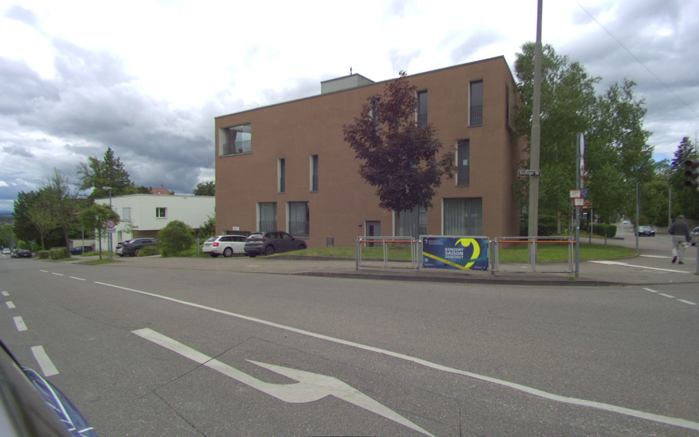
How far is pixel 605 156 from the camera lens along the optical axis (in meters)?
18.1

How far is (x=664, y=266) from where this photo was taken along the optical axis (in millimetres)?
11528

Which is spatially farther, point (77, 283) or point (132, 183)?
point (132, 183)

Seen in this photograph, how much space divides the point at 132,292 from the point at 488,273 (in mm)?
9948

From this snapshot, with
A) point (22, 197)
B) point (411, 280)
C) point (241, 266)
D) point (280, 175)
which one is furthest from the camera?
point (22, 197)

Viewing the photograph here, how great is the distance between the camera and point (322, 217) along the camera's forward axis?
2544 cm

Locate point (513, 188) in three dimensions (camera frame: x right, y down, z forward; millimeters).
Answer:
(10392, -1685, 22274)

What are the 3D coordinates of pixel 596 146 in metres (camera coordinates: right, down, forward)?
(13.28, -3.63, 19.13)

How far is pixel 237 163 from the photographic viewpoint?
98.4 ft

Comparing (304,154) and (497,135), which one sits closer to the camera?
(497,135)

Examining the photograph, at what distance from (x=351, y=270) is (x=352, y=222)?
39.9 feet

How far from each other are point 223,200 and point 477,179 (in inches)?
822

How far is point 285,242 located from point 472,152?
39.2 feet

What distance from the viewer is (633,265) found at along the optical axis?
11.8 meters

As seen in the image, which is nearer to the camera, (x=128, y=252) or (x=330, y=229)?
(x=330, y=229)

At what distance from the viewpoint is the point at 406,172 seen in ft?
51.1

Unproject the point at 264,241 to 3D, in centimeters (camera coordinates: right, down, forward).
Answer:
(-460, 137, 2090)

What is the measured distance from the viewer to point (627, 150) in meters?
18.3

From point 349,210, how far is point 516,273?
15.2 metres

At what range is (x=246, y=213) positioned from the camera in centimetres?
2953

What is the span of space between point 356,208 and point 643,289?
17013 millimetres

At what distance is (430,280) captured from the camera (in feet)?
32.9

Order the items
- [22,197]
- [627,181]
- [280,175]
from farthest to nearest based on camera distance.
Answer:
[22,197] → [280,175] → [627,181]
